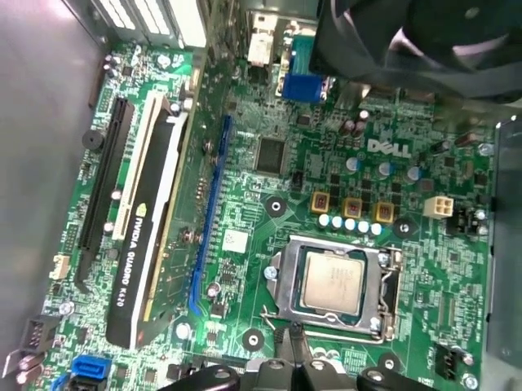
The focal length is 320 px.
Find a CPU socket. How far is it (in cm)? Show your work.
Position in the image: (336, 285)
Endpoints: (273, 280), (397, 296)
Size in pixels = sqrt((397 - 273)^2 + (296 - 280)^2) = 125 px
Real size: about 7.0 cm
Depth = focal length * real size / size in pixels = 320 * 7.0 / 125 = 17.9 cm
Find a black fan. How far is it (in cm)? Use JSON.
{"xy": [367, 38], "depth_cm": 13.1}
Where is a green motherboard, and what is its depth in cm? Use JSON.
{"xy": [292, 173], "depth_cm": 18.9}
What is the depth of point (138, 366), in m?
0.174
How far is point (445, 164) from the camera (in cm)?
19.3
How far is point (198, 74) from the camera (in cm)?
12.2
